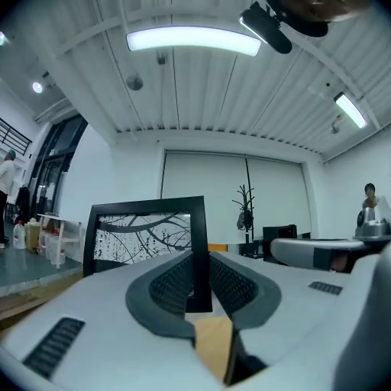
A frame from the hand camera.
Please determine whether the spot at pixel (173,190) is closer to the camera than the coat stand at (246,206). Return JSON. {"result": false}
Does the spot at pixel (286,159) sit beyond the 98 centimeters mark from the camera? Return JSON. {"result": true}
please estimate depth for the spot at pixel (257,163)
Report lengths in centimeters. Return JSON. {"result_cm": 239.1}
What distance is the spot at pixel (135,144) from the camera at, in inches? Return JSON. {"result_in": 84.8}
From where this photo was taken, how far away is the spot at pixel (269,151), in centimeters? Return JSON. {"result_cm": 221.6}
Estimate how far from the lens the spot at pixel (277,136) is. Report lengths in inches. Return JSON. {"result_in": 82.2}
